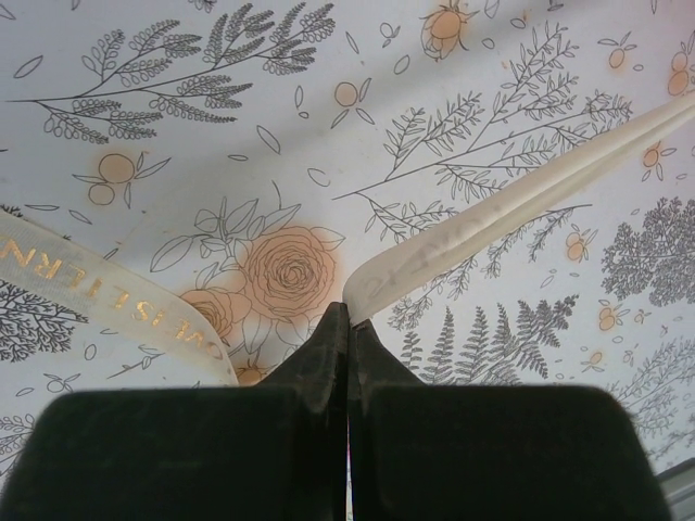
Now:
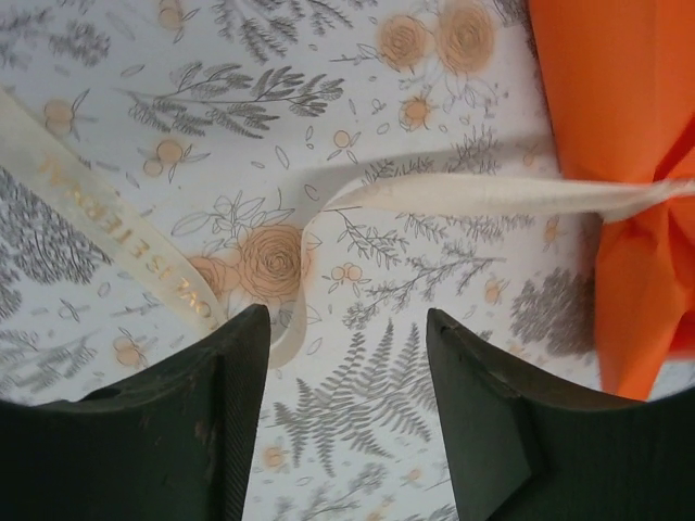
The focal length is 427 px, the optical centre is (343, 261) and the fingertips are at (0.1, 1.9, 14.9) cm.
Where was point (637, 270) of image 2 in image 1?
out of view
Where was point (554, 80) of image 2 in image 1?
out of view
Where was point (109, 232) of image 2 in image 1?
[73, 287]
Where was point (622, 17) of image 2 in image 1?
out of view
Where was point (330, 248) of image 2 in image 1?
[357, 241]
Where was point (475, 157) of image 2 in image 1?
[538, 75]
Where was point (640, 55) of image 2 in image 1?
out of view
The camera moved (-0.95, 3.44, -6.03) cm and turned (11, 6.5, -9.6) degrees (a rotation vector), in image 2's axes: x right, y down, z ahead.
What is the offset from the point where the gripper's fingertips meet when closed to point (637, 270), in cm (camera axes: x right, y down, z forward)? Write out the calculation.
Same point in image 1: out of view, so can't triangulate
Estimated depth ≈ 25.7 cm
Right of the camera ≈ 18.0 cm
Down from the camera ≈ 0.6 cm
Offset = (right, down, depth) - fingertips = (18.0, 0.6, 25.7) - (0.1, 1.9, 14.9) = (17.9, -1.3, 10.8) cm
Is that point where the fingertips would close? no
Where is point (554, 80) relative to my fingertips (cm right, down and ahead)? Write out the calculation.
Same point in image 1: out of view, so can't triangulate
Estimated depth ≈ 25.2 cm
Right of the camera ≈ 12.6 cm
Down from the camera ≈ -10.8 cm
Offset = (right, down, depth) - fingertips = (12.6, -10.8, 25.2) - (0.1, 1.9, 14.9) = (12.5, -12.7, 10.3) cm
Is that point where the fingertips would close? no
